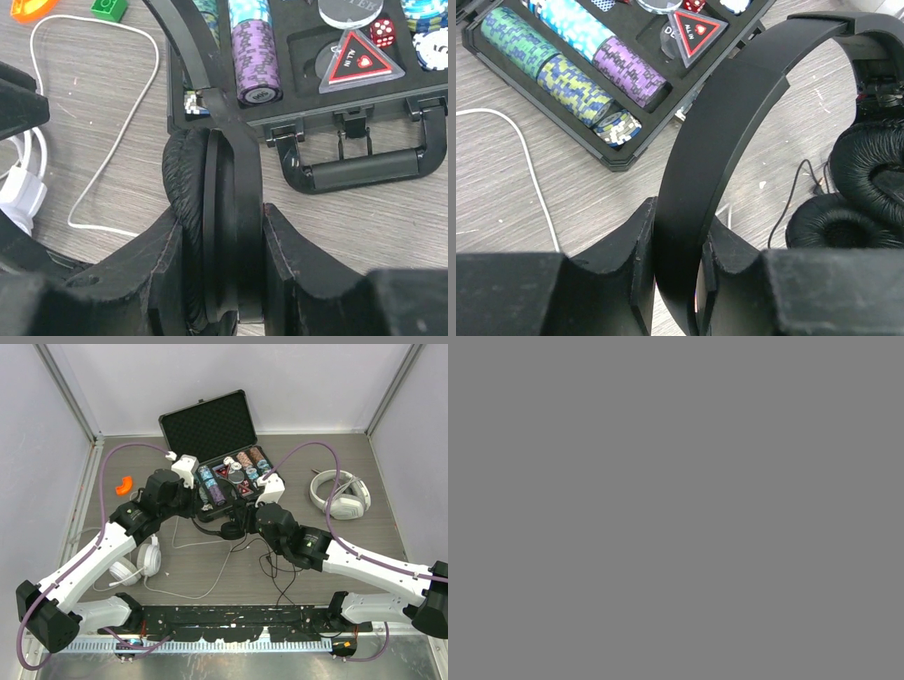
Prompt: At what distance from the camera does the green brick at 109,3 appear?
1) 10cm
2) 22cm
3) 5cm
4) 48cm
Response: 4

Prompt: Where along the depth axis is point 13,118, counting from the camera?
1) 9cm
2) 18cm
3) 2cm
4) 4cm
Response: 2

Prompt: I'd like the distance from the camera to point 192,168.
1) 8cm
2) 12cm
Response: 2

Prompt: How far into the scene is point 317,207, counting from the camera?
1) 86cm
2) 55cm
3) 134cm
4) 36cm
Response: 4

